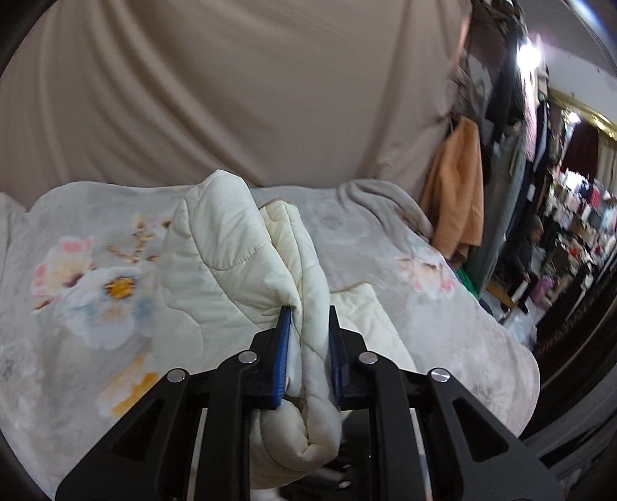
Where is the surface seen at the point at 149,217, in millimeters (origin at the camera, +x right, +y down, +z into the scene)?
(-387, -83, 479)

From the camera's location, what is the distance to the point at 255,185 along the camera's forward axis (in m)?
0.688

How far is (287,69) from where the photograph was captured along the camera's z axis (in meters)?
0.450

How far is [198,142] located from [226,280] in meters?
0.532

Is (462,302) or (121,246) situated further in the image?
(462,302)

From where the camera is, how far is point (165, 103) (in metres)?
0.391

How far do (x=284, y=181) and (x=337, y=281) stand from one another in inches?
15.18

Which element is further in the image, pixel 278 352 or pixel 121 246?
pixel 121 246

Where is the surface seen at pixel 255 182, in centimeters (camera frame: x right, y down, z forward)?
(-16.0, -20.7, 68.2)

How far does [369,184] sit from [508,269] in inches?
99.33

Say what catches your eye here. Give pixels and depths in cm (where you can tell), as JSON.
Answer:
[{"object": "grey flowered spread", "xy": [96, 289]}, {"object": "beige curtain", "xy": [231, 96], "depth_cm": 45.3}, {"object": "orange garment", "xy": [455, 185], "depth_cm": 70.1}, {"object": "cream quilted cover", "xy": [228, 247]}]

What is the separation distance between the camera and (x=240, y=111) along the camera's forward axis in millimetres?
491

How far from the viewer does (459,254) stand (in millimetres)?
836

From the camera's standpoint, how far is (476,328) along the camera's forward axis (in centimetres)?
46.2

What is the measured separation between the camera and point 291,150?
642 millimetres

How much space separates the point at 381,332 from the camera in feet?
0.939

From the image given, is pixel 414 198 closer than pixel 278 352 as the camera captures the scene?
No

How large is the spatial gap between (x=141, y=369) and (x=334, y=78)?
75.2 cm
